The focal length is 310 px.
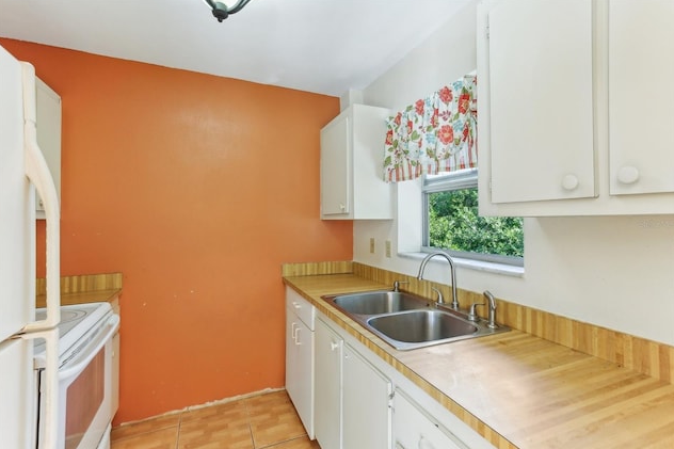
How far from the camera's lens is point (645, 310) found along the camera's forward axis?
0.92 m

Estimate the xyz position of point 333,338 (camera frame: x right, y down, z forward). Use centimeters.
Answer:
(-2, 57, 154)

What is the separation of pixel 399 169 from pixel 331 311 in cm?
96

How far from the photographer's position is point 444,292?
165 cm

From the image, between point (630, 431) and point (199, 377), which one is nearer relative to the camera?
point (630, 431)

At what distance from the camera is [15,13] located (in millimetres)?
1580

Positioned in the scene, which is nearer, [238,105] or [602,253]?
[602,253]

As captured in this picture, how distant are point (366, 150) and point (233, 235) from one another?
45.4 inches

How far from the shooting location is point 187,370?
216cm

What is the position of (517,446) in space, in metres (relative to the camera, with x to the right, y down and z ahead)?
(0.37, 0.45, 0.63)

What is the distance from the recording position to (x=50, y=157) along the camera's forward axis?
68.6 inches

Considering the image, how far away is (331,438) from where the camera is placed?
1.57 m

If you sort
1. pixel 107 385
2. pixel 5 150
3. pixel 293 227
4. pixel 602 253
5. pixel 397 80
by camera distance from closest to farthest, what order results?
pixel 5 150
pixel 602 253
pixel 107 385
pixel 397 80
pixel 293 227

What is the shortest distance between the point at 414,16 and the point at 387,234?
1.31 m

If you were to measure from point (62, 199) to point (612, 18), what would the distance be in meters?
2.64

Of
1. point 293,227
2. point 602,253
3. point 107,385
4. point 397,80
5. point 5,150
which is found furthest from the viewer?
point 293,227

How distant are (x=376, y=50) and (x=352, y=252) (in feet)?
5.04

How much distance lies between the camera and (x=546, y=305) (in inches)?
46.8

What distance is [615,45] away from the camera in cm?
74

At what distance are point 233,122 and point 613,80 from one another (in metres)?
2.17

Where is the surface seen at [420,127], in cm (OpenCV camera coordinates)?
(47, -54, 171)

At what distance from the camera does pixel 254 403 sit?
2.24m
